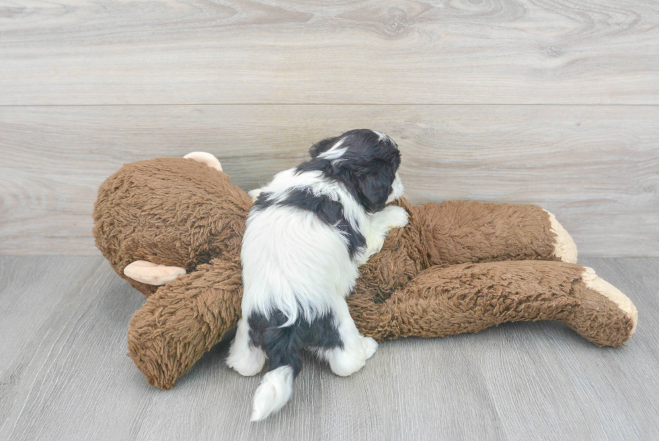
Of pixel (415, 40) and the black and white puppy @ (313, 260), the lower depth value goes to the black and white puppy @ (313, 260).
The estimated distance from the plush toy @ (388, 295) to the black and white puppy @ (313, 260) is 0.141 metres.
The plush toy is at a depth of 0.775 metres.
